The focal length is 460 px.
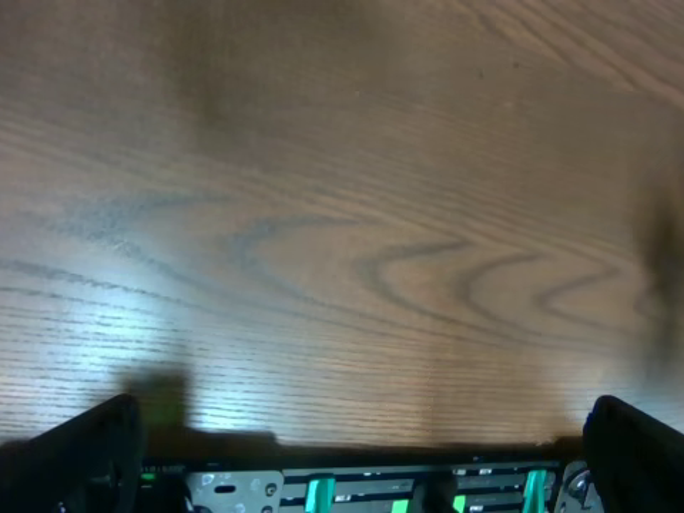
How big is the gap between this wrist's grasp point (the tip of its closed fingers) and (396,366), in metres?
0.330

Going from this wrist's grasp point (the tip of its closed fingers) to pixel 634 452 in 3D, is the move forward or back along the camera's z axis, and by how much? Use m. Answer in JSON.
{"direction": "back", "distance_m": 0.019}

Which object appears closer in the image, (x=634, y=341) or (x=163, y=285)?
(x=163, y=285)

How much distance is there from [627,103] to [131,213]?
471 mm

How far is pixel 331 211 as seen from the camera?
1.219ft

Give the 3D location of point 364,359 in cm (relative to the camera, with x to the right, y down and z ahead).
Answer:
(2.0, 9.0, 40.3)

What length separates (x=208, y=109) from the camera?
329 millimetres

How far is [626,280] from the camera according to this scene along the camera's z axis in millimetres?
494

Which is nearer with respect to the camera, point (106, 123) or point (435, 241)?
point (106, 123)

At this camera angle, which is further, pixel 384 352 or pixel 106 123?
pixel 384 352

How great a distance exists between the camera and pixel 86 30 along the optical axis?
0.299 metres

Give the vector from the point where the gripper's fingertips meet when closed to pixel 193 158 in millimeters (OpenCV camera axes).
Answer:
(-108, -103, 237)

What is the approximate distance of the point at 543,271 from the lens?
0.454m

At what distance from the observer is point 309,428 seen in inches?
15.63

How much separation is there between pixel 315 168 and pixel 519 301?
0.242 m

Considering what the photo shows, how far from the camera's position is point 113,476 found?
0.285 feet

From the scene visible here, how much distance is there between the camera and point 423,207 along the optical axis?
39.8 centimetres

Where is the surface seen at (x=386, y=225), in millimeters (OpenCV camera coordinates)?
(38, -26, 389)

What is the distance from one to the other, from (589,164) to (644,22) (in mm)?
152

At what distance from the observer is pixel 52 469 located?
0.233 feet

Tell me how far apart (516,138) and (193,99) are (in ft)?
0.916

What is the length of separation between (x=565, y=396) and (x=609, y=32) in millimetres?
375

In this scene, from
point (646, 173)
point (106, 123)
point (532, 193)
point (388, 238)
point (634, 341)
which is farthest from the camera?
point (634, 341)

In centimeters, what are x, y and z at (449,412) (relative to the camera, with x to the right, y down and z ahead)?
(10.5, 15.2, 44.4)

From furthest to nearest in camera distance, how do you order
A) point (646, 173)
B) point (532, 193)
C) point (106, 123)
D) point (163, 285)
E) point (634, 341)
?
point (634, 341), point (646, 173), point (532, 193), point (163, 285), point (106, 123)

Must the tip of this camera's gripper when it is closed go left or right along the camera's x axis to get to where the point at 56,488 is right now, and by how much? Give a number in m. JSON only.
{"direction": "left", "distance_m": 0.047}

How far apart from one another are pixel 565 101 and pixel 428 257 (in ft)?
0.660
